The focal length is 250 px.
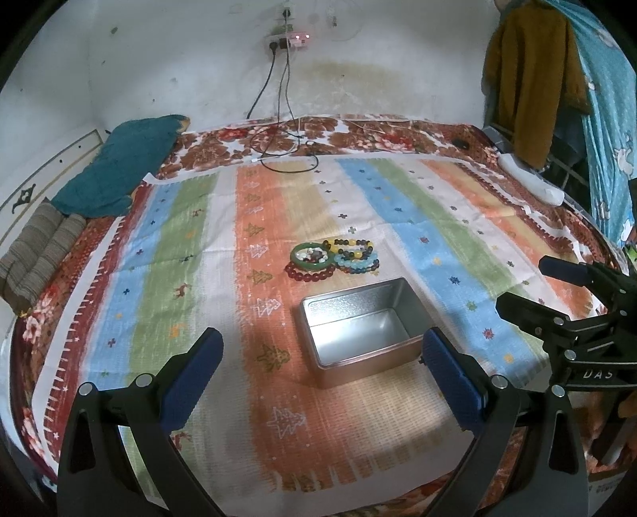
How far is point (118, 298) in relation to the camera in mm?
331

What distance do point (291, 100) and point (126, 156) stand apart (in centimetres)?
72.1

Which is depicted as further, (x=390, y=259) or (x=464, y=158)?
(x=464, y=158)

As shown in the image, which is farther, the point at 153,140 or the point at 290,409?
the point at 153,140

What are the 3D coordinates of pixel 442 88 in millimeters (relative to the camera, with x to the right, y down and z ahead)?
(637, -927, 940)

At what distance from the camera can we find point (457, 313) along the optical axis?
1.125 feet

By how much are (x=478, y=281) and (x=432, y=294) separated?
0.117 metres

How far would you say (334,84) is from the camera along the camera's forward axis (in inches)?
35.08

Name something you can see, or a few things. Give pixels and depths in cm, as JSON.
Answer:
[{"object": "bed", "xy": [437, 223], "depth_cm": 52.2}, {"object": "tin", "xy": [360, 332], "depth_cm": 31.9}]

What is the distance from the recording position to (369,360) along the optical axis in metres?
0.237

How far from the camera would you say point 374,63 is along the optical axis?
83.5cm

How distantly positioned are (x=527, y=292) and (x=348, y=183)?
0.522 m

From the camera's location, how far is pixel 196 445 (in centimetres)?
18.8

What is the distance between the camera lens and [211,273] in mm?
386

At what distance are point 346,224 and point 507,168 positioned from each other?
98.0 centimetres

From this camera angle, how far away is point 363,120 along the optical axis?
3.215 ft

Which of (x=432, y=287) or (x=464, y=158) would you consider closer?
(x=432, y=287)

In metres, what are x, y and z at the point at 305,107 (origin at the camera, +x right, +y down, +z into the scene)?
(-0.076, -0.699, 0.946)
